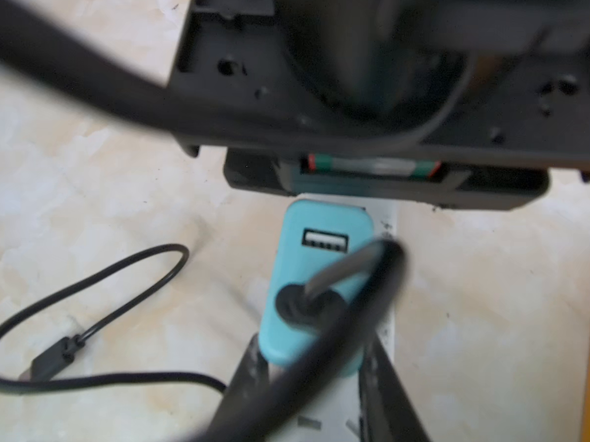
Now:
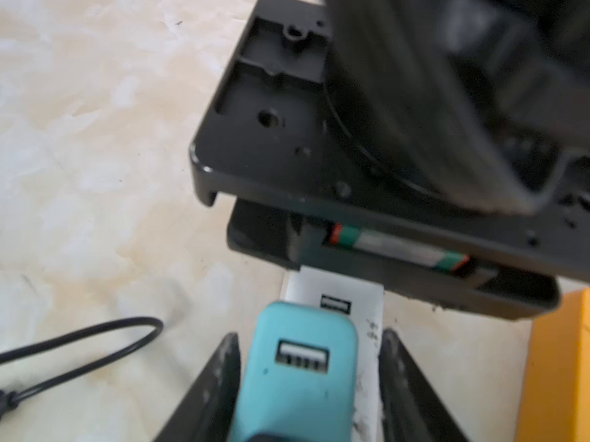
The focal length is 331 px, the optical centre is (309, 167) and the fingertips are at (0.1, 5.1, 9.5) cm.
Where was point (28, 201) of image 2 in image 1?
[59, 236]
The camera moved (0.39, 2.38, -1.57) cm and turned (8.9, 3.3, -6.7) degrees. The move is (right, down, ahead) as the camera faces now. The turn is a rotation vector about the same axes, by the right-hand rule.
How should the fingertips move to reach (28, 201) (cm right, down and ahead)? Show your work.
Match in image 1: (59, 236)
Lens distortion: small
Corrected for the turn = (59, 236) rotated by (-8.9, -3.3, 6.7) degrees = (6, 262)
Disparity in y = 262 − 201 = 61 px
Pixels from centre = 262 − 167 = 95 px
Depth = (focal length × move down − pixels from centre × move ahead) ÷ disparity = (331 × 2.38 − 95 × (-1.57)) ÷ 61 = (787.78 − (-149.15)) ÷ 61 = 936.93 ÷ 61 = 15.4 cm
Right of the camera = (x − centre x) × depth ÷ focal length = (28 − 309) × 15.4 ÷ 331 = -13.1 cm
Down from the camera = (y − centre y) × depth ÷ focal length = (201 − 167) × 15.4 ÷ 331 = 1.6 cm
From the fingertips = (right, down, depth) − fingertips = (-13.1, 1.6, 15.4) − (0.1, 5.1, 9.5) = (-13.2, -3.5, 5.9) cm
Would closing now pinch that exact spot? no
